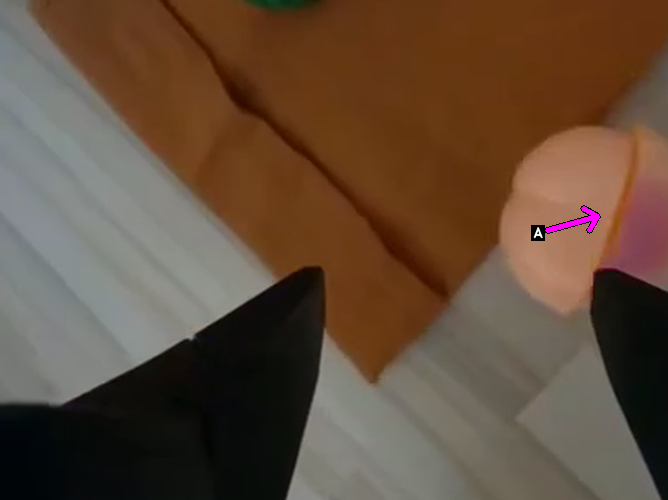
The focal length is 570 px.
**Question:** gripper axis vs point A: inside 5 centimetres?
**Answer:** Yes

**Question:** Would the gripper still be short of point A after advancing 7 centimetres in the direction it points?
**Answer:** No

